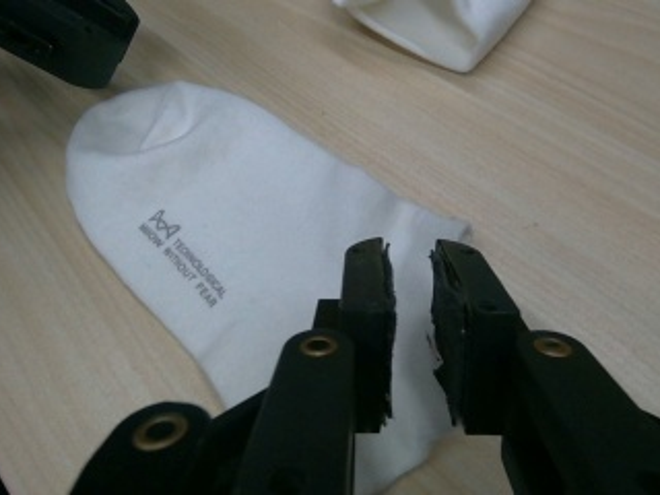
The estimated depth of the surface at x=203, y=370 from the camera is 0.140 meters.
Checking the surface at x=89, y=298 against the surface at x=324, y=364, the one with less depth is the surface at x=324, y=364.
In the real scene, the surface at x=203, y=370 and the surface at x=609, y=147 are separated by 0.156 meters, point to point.
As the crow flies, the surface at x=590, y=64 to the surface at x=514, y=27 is 0.036 meters.
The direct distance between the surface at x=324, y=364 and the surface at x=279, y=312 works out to 0.078 meters.
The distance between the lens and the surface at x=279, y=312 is 0.142 meters.
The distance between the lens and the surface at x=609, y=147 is 0.150 meters.
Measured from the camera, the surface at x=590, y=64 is 0.168 meters away.
